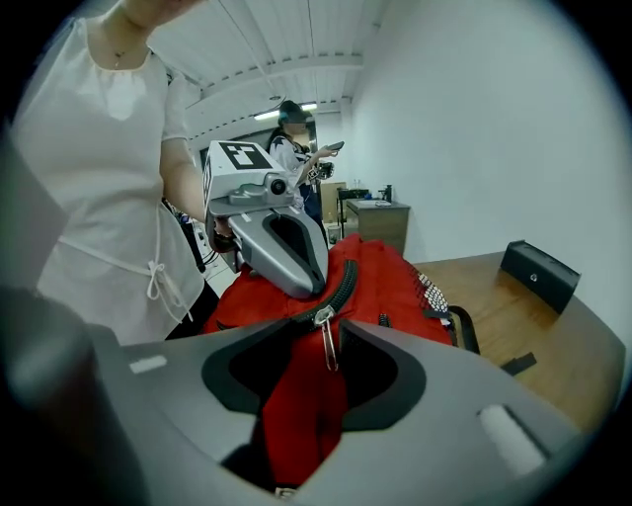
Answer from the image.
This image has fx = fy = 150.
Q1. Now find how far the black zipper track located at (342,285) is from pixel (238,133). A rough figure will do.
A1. 4775 millimetres

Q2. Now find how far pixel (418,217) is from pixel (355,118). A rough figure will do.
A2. 2392 millimetres

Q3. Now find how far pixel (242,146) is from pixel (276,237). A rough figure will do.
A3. 126 millimetres

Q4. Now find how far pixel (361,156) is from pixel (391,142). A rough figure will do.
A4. 1127 millimetres

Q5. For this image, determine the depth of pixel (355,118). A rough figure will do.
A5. 2146 millimetres

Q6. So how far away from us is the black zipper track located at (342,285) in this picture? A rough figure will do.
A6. 121 millimetres

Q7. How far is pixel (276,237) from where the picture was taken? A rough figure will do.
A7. 128 millimetres

